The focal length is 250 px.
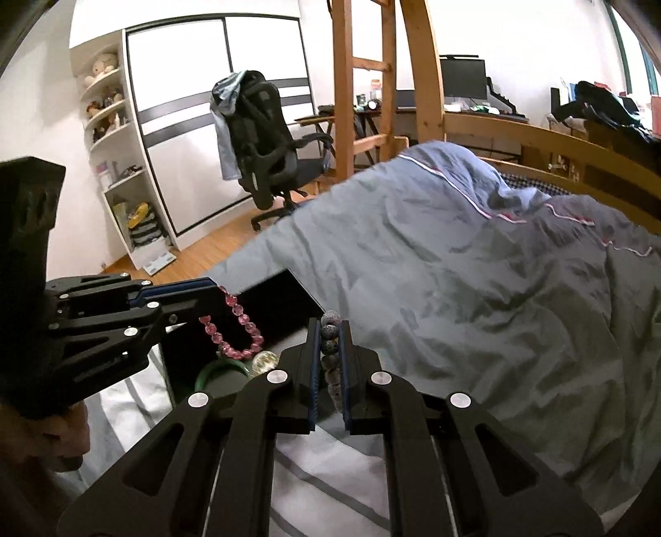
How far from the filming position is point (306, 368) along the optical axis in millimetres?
84

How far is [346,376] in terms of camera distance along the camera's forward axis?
8.1cm

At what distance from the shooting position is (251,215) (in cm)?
210.1

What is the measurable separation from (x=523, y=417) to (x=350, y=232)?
350mm

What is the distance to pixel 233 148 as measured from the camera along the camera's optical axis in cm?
124.6

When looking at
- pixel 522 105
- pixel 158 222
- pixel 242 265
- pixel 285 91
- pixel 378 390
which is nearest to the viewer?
pixel 378 390

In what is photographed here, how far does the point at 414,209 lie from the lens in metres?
0.433

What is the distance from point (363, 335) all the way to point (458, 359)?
0.351 ft

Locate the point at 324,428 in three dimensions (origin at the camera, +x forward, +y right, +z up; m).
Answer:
(0.204, -0.006, -0.150)

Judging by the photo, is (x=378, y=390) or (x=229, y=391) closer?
(x=378, y=390)

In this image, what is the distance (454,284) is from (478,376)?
134mm

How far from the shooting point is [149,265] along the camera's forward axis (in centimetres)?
167.6

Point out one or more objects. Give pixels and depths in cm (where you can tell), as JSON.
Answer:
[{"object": "grey-white bead bracelet", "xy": [331, 347]}, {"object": "pink bracelet", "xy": [234, 326]}, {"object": "box", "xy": [281, 295], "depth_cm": 29.8}, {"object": "clear ball", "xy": [265, 360]}]

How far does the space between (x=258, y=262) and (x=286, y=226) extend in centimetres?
8.7

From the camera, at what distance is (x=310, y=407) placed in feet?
0.232

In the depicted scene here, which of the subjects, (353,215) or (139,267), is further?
(139,267)

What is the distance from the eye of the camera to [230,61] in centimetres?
153.1

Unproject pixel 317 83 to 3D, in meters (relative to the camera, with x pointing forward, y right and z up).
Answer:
(2.182, -0.143, 1.933)
